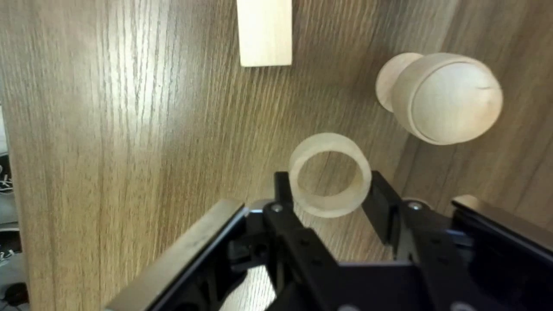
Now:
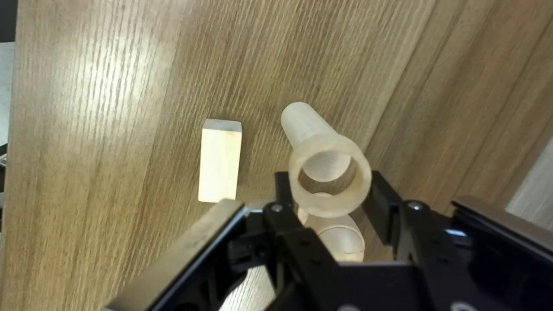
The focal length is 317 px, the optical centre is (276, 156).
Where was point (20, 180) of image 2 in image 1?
[17, 81]
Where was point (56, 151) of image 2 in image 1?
[51, 33]
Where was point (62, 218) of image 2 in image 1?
[76, 130]
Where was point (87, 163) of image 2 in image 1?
[93, 46]
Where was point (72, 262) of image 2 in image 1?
[98, 191]
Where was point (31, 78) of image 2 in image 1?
out of view
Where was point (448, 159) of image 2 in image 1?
out of view
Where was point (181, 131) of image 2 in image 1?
out of view
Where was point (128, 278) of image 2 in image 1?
[169, 207]
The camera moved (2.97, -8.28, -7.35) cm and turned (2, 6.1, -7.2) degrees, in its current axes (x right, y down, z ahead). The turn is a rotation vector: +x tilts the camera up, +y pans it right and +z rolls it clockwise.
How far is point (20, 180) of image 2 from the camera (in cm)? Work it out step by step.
Same point in image 1: (17, 81)
Lens distortion: small
Corrected for the turn = (17, 81) rotated by (-2, -6.1, 7.2) degrees = (-29, 49)
Parallax in y = 49 − 180 = -131 px
Pixels from centre = 49 − 156 = -107 px
Depth = (focal length × move down − pixels from centre × move ahead) ÷ parallax = (317 × (-8.28) − (-107) × (-7.35)) ÷ (-131) = (-2624.76 − 786.45) ÷ (-131) = -3411.21 ÷ (-131) = 26.0 cm
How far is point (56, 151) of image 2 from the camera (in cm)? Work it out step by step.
Same point in image 1: (51, 33)
Lens distortion: small
Corrected for the turn = (51, 33) rotated by (-2, -6.1, 7.2) degrees = (18, 5)
Parallax in y = 5 − 151 = -146 px
Pixels from centre = 5 − 156 = -151 px
Depth = (focal length × move down − pixels from centre × move ahead) ÷ parallax = (317 × (-8.28) − (-151) × (-7.35)) ÷ (-146) = (-2624.76 − 1109.85) ÷ (-146) = -3734.61 ÷ (-146) = 25.6 cm
